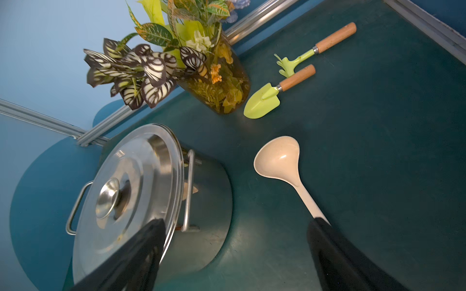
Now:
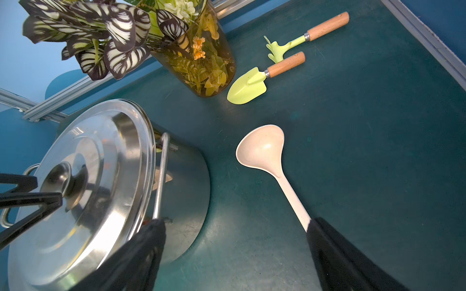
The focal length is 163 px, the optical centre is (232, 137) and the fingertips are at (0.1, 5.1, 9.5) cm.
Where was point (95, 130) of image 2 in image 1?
[136, 151]
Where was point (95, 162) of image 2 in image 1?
[136, 178]
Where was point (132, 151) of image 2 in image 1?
[165, 167]
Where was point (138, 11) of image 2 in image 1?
[167, 55]
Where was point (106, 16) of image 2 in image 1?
[145, 62]
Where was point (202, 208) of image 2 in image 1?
[225, 217]
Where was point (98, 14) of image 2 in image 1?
[139, 62]
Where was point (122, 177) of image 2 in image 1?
[158, 189]
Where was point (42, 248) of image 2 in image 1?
[98, 250]
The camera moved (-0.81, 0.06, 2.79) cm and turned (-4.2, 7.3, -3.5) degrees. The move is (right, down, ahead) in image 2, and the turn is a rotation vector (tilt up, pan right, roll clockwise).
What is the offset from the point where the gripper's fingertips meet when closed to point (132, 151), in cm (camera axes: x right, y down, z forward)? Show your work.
In image 1: (165, 167)
Lens distortion: small
Without the rotation = (165, 167) rotated by (4.2, -7.3, 3.5) degrees = (139, 151)
Parallax in x = 139 - 132 = 7 px, too small to triangulate
Depth ~ 21.1 cm
Right of the camera = (x - centre x) * depth / focal length = (132 - 232) * 21.1 / 163 = -12.9 cm
Down from the camera = (y - centre y) * depth / focal length = (151 - 137) * 21.1 / 163 = 1.8 cm
From the fingertips = (right, down, depth) - fingertips = (-12.9, 1.8, 21.1) - (0.1, 5.1, 9.5) = (-13.0, -3.3, 11.6) cm
Would the fingertips close on that exact spot? no
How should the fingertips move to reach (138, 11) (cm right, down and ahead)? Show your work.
In image 1: (167, 55)
Lens distortion: small
Without the rotation = (167, 55) rotated by (4.2, -7.3, 3.5) degrees = (144, 29)
Parallax in y = 29 - 11 = 18 px
Pixels from centre = 29 - 137 = -108 px
Depth = (focal length * move down - pixels from centre * move ahead) / parallax = (163 * 0.06 - (-108) * 2.79) / 18 = (9.78 - (-301.32)) / 18 = 311.1 / 18 = 17.3 cm
Right of the camera ~ -10.0 cm
Down from the camera ~ -12.5 cm
From the fingertips = (right, down, depth) - fingertips = (-10.0, -12.5, 17.3) - (0.1, 5.1, 9.5) = (-10.1, -17.6, 7.8) cm
Would the fingertips close on that exact spot? no
